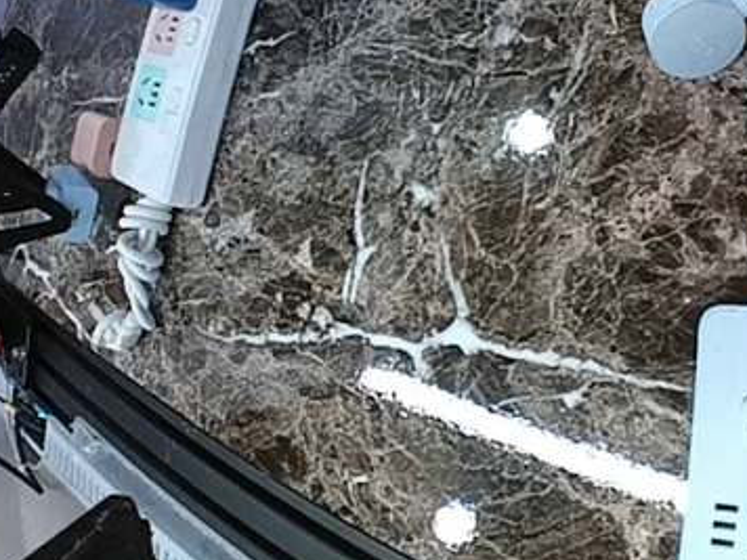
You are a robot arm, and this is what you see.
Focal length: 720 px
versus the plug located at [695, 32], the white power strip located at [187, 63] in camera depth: farther
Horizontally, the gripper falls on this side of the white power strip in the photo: right
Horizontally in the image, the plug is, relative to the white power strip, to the right.
